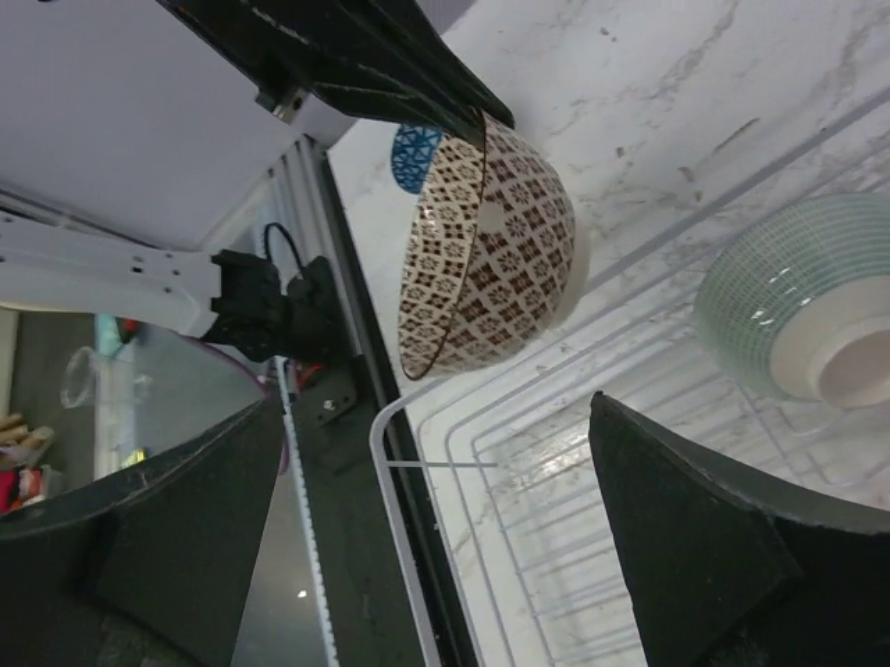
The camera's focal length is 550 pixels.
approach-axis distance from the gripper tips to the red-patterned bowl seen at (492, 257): 5.7 cm
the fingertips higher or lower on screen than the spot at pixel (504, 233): lower
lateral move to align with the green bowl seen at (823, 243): 16.7 cm to the right
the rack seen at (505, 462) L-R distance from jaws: 5.3 cm to the right
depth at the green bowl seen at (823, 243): 23.2 cm
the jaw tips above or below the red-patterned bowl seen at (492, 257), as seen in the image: below
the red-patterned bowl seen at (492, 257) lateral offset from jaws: 1.9 cm to the right
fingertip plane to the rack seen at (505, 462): 12.4 cm
